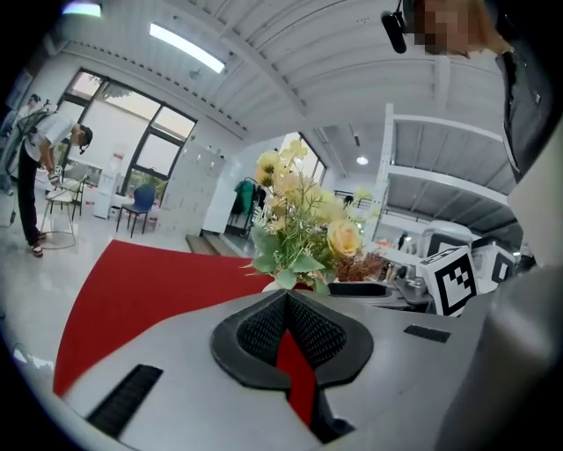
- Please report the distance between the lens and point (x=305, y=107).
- 174 cm.
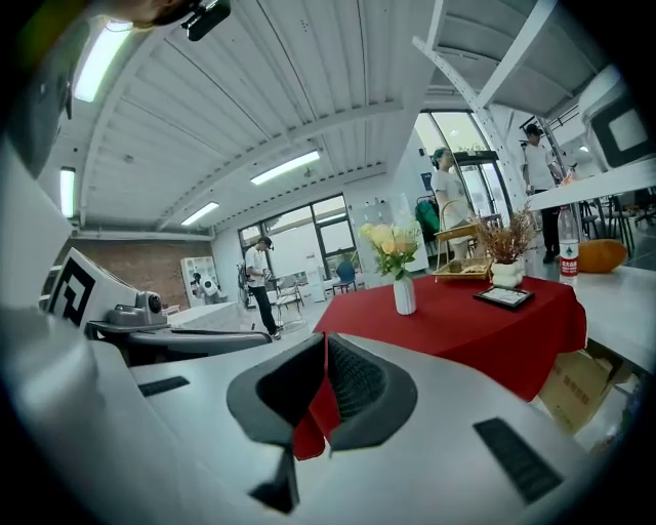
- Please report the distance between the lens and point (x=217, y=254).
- 413 cm.
